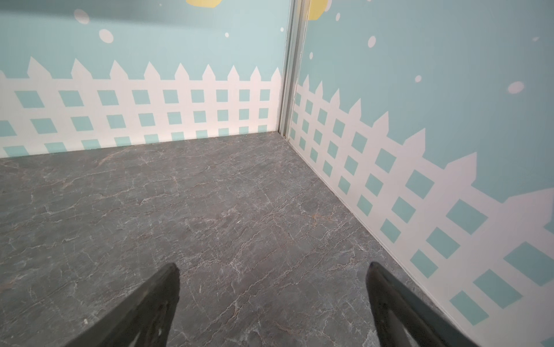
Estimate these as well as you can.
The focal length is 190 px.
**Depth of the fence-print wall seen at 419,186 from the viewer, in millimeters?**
283 millimeters.

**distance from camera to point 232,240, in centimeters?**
27.8 centimeters.

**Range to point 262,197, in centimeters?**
35.4 centimeters.

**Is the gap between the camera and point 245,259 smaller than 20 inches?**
Yes.

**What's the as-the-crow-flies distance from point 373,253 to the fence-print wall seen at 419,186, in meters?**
0.114 meters.

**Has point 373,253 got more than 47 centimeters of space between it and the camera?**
No.

